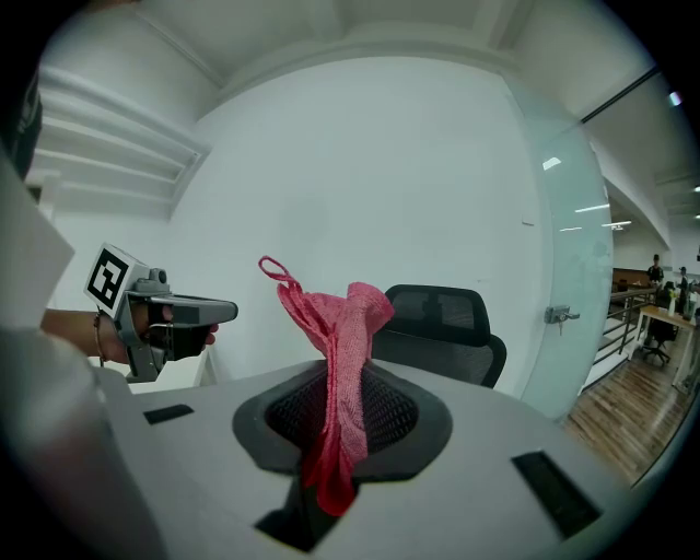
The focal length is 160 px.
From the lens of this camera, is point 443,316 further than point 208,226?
No

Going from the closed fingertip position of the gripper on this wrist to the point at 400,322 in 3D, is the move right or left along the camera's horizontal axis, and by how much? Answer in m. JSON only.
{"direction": "right", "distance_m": 0.185}

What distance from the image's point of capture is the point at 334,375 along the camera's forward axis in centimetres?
8.8

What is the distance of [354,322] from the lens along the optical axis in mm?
94

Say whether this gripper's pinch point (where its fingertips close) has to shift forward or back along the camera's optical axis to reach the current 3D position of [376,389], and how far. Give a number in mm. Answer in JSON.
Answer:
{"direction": "back", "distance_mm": 32}

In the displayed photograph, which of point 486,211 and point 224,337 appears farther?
point 224,337

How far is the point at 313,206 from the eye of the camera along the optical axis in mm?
699

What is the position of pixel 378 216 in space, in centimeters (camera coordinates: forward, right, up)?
(65.8, 12.5, 25.7)

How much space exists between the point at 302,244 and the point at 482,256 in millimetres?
796

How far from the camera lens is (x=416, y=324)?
1.710 feet

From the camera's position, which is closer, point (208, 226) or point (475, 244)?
point (475, 244)

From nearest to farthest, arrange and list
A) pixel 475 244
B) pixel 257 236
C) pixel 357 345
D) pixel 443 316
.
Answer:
pixel 357 345, pixel 443 316, pixel 475 244, pixel 257 236

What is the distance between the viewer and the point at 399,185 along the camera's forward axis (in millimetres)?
629

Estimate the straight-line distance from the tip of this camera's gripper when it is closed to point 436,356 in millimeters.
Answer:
586

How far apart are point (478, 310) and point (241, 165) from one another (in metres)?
1.270

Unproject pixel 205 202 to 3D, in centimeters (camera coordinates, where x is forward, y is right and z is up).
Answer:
(81.1, -92.9, 48.3)

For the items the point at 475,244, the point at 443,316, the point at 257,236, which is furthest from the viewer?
the point at 257,236

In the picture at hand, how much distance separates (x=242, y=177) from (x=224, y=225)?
0.953ft

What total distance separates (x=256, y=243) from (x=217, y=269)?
35.2 cm

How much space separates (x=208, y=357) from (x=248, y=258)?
0.712 meters

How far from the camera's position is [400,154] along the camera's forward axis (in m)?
0.613

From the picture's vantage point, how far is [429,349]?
1.810 feet

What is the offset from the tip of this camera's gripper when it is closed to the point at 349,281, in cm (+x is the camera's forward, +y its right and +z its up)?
(59.7, 0.9, 3.6)

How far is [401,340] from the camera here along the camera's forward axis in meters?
0.612

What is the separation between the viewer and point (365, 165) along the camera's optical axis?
0.644 metres

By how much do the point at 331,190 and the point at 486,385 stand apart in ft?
3.128

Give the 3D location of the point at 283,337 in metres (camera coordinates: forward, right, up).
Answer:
(0.775, -0.328, -0.302)
